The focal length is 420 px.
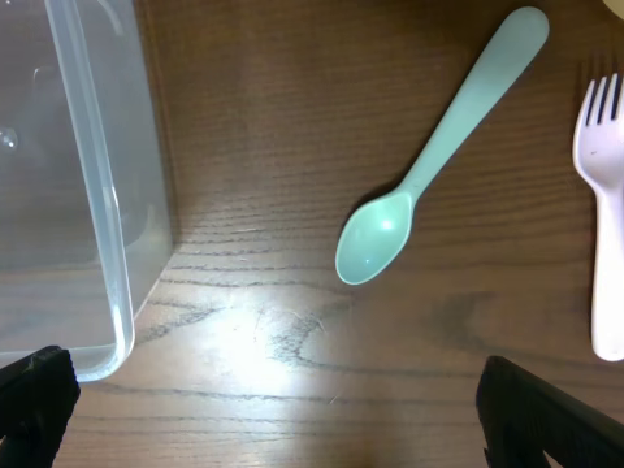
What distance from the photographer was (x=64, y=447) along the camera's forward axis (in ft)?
0.921

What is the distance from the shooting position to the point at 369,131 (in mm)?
226

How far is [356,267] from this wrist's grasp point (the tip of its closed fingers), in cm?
15.0

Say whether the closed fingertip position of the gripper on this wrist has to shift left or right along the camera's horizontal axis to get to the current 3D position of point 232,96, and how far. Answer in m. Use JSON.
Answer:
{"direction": "left", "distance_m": 0.033}

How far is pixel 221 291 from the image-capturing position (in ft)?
0.820

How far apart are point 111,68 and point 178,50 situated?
37 millimetres

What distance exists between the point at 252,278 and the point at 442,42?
6.32 inches

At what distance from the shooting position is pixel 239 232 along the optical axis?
24.0 cm

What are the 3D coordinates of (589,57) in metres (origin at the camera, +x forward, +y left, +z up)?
(0.219, -0.135, 0.086)

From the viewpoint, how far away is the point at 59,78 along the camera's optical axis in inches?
8.29

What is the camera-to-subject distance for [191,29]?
20.9cm

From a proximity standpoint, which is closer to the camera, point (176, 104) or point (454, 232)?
point (176, 104)

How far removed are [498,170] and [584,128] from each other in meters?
0.043

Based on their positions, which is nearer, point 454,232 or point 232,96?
point 232,96

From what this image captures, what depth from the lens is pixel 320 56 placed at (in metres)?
0.215

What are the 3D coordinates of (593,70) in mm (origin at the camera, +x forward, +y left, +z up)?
(220, -138, 80)

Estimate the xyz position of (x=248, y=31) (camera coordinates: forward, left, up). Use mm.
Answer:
(210, 32, 102)

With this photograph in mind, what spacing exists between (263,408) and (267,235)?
0.387 feet

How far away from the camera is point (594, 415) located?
0.237ft

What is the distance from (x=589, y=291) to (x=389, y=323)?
11.3cm

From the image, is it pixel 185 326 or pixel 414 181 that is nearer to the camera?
pixel 414 181

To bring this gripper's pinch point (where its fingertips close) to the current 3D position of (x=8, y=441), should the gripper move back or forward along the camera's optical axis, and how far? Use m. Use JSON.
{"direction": "back", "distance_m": 0.018}

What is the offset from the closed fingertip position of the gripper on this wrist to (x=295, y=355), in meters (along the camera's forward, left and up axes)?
(0.168, 0.001, -0.041)

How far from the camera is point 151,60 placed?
21.2 cm

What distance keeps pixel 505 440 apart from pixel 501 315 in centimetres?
18.3
